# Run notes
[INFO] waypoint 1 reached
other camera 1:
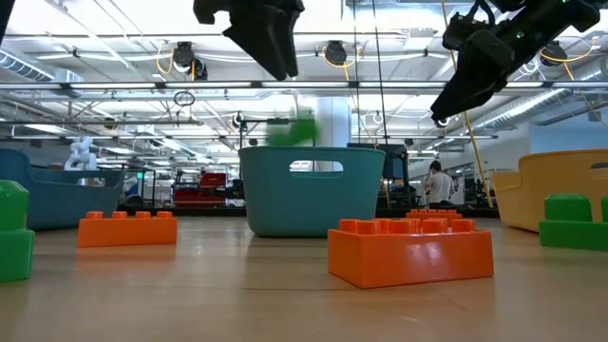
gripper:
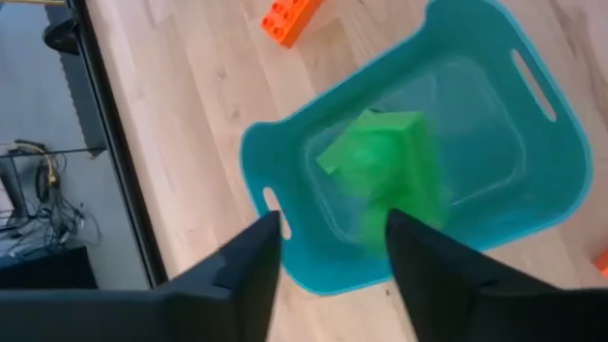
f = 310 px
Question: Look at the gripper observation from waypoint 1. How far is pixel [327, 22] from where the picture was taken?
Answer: About 292 millimetres.

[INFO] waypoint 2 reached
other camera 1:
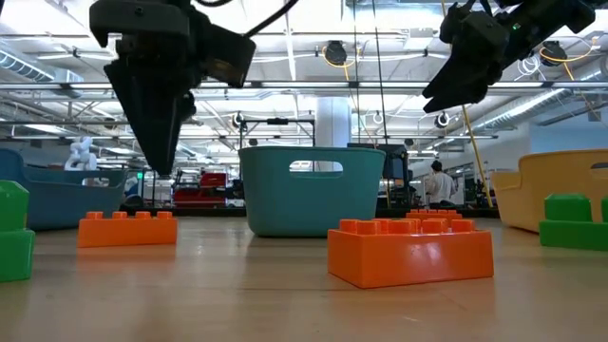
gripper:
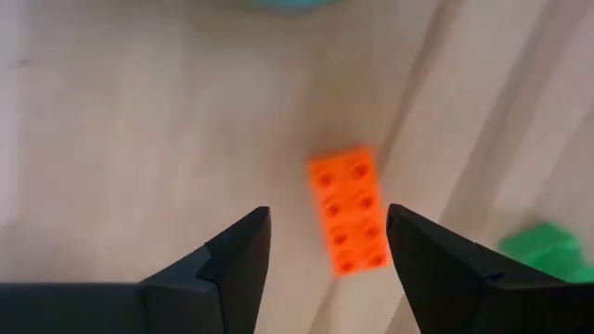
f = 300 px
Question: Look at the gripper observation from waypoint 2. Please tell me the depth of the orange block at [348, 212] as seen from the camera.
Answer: About 141 millimetres.

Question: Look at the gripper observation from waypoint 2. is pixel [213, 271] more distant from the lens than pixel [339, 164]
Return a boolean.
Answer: False

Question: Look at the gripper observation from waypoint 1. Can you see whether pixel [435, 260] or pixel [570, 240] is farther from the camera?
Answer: Pixel [570, 240].

